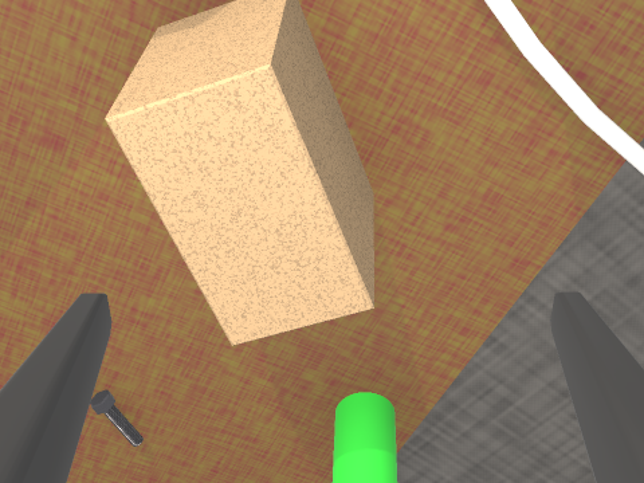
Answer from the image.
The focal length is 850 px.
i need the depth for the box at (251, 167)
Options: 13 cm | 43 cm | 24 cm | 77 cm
24 cm
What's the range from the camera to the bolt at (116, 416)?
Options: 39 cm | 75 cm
39 cm
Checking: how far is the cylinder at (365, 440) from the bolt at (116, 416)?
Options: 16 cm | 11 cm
11 cm
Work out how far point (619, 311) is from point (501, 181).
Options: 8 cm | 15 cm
8 cm
